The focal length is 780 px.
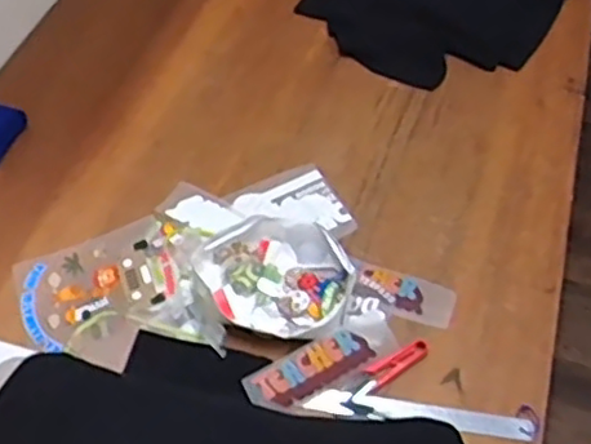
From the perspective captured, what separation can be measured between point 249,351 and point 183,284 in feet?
0.433

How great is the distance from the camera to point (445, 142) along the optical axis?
115.6cm

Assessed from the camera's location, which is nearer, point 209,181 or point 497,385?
point 497,385

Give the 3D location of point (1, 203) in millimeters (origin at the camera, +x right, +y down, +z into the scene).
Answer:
(-409, -26, 1096)

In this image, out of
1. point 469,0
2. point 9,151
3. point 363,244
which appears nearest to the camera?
point 363,244

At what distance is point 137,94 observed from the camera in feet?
4.062

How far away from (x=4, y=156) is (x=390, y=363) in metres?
0.638

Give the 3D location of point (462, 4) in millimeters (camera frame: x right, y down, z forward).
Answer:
(282, -367, 1294)

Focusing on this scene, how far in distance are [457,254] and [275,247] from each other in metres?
0.242

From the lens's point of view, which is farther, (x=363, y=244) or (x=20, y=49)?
(x=20, y=49)

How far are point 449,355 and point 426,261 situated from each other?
0.458 ft

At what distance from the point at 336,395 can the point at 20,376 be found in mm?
347

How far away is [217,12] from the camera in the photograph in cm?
136.4

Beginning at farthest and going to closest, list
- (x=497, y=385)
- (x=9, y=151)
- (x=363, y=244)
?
(x=9, y=151) > (x=363, y=244) > (x=497, y=385)

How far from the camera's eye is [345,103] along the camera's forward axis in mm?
1202

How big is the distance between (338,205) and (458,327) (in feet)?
0.772

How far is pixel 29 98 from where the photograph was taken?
3.978ft

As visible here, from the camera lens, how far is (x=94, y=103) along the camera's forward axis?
122.0cm

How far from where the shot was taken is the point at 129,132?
1.188m

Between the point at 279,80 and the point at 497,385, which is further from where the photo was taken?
the point at 279,80

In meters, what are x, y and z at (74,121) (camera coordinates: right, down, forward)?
(-0.338, -0.153, 1.195)

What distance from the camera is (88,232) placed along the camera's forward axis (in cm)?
106.3

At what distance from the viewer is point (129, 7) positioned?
137.4 cm
